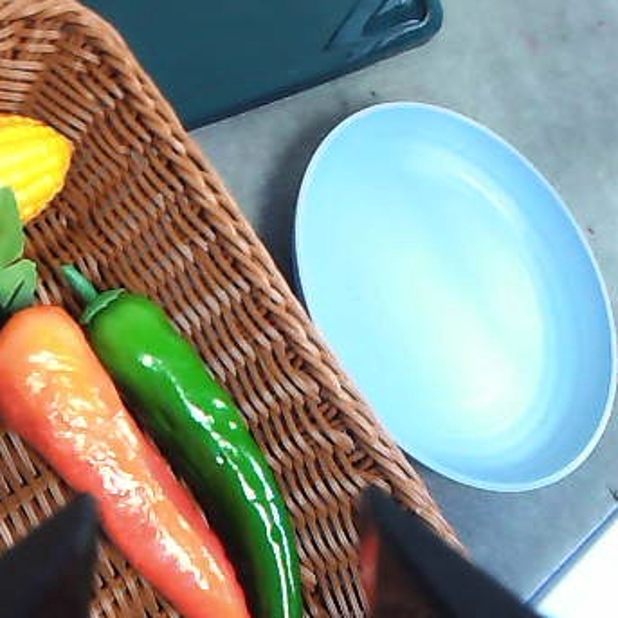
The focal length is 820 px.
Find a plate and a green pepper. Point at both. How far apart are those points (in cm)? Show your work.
Plate: pixel (454, 292), depth ~ 43.1 cm
Green pepper: pixel (190, 415), depth ~ 29.3 cm
Gap in the image plane ~ 13.9 cm
Depth gap = 43.1 - 29.3 = 13.8 cm
Straight-line distance = sqrt(gap in the image plane**2 + depth gap**2) = sqrt(13.9**2 + 13.8**2) = 19.6 cm
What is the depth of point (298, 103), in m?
0.425
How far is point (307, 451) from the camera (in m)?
0.309
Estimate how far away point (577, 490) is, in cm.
42.2
